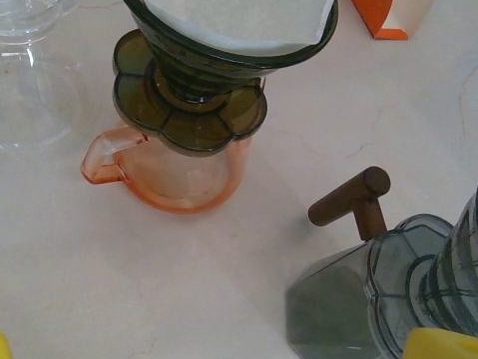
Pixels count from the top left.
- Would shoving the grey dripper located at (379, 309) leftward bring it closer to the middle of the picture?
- yes
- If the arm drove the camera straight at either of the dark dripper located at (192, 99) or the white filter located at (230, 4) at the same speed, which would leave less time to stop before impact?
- the white filter
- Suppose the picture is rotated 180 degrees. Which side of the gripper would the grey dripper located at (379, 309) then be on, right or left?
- left
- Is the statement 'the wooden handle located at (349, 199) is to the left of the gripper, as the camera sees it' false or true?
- false
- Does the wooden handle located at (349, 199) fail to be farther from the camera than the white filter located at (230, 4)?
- no
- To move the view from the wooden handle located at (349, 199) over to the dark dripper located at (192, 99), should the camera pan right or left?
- left
